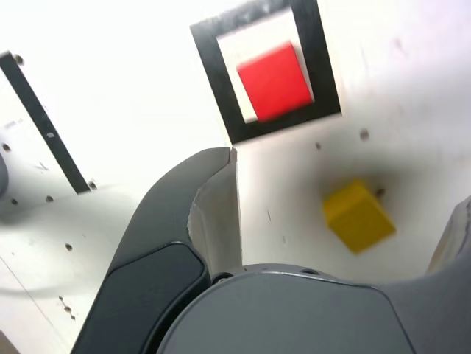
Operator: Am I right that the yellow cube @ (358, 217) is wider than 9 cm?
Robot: no
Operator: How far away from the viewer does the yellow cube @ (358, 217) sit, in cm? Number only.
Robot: 23.2
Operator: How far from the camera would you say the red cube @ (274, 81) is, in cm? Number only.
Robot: 19.9
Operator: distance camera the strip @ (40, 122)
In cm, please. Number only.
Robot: 29.0
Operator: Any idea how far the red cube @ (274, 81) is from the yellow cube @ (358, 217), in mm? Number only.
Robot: 127
